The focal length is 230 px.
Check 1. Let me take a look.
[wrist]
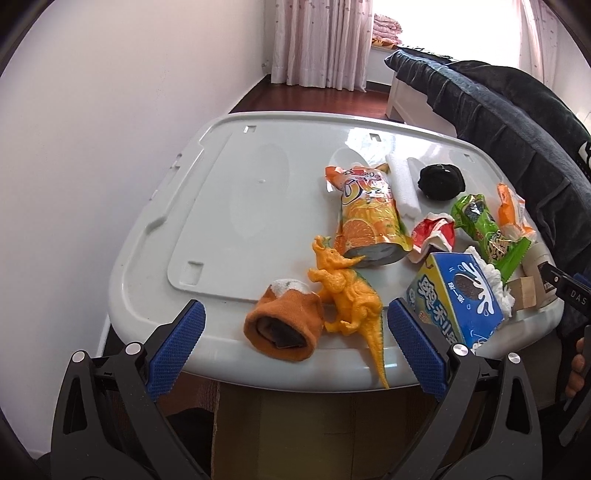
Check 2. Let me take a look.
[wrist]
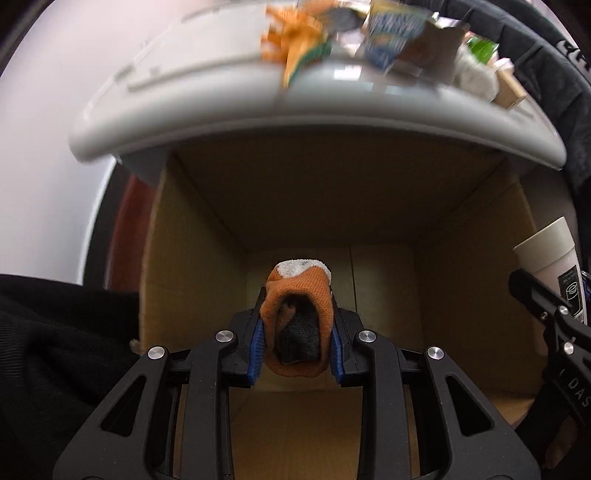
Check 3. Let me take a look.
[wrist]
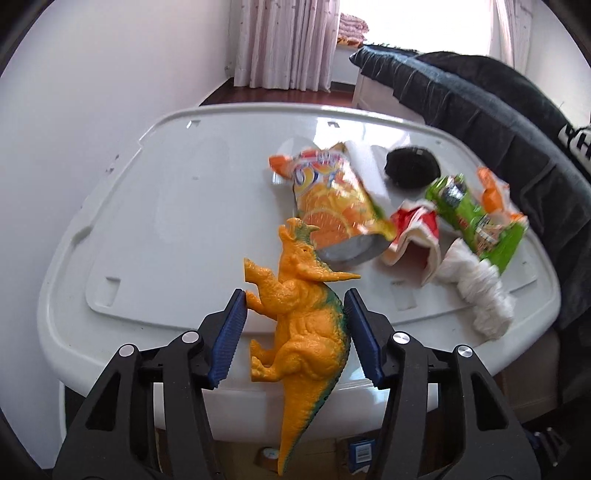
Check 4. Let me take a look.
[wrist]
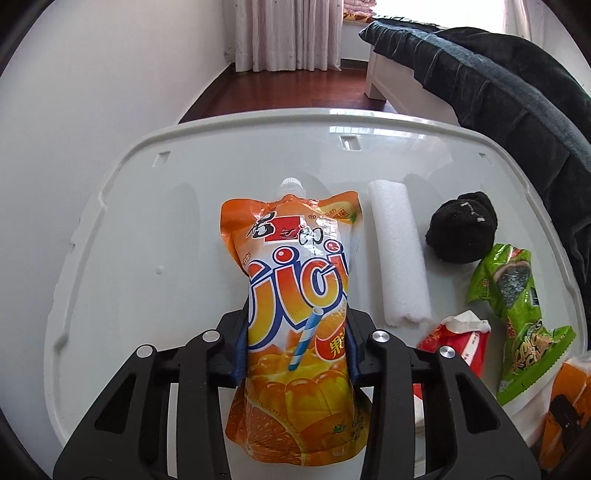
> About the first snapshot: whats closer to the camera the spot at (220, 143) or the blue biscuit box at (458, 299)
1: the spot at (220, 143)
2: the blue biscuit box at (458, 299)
2: the blue biscuit box at (458, 299)
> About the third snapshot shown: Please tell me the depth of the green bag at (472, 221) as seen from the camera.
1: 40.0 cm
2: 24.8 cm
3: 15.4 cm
3: 15.4 cm
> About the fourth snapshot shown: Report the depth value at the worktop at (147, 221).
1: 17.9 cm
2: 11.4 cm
1: 17.9 cm
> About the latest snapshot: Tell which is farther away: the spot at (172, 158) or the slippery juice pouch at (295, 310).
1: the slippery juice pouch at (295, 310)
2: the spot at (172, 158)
2: the spot at (172, 158)
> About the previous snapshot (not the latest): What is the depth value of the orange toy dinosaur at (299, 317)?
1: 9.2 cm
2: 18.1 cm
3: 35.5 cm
1: 9.2 cm
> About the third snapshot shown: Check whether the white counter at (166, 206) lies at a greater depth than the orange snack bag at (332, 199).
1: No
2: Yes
2: Yes
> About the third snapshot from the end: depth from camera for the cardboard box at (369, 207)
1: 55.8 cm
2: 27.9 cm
2: 27.9 cm
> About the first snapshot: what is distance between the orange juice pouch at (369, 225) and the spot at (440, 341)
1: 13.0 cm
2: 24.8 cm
1: 13.0 cm
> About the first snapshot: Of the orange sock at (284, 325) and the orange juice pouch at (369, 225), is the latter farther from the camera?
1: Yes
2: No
1: Yes
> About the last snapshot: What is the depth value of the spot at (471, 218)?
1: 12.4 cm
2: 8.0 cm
1: 12.4 cm
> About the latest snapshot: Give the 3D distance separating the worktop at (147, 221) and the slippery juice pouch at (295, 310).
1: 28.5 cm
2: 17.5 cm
2: 17.5 cm
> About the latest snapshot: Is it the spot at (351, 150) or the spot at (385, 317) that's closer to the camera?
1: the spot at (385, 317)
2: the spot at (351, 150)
1: the spot at (385, 317)
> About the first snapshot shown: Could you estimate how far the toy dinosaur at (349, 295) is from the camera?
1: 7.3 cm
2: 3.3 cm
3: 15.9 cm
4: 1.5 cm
3: 15.9 cm
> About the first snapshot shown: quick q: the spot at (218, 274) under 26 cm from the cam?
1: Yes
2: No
1: Yes
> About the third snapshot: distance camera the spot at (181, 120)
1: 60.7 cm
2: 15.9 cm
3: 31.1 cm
3: 31.1 cm
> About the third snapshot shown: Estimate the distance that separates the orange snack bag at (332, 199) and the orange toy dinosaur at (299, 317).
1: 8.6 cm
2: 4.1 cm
1: 8.6 cm
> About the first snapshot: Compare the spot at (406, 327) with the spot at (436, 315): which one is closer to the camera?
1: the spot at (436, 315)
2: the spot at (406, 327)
2: the spot at (406, 327)
